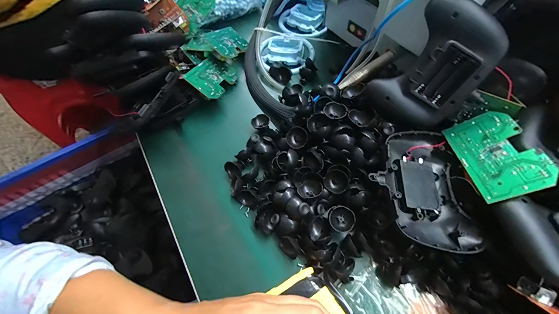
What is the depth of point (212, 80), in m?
0.378
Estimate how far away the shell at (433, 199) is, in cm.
24.9
